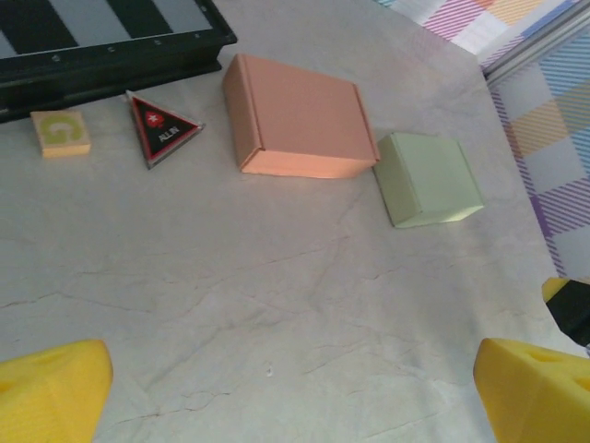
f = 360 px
Quick check: width of the box at (300, 124)?
11.0 centimetres
What's nearer the camera in this picture, the small wooden block at (62, 133) or the box at (300, 124)?
the small wooden block
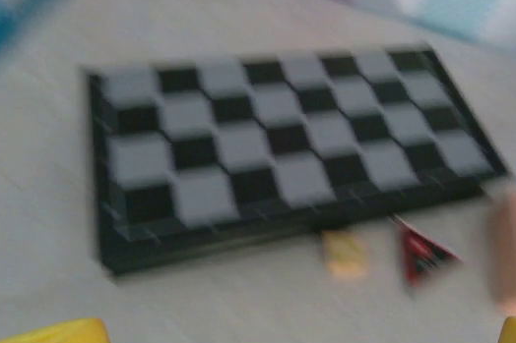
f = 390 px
Quick check: width of the small wooden block at (347, 257)?
3.5 centimetres
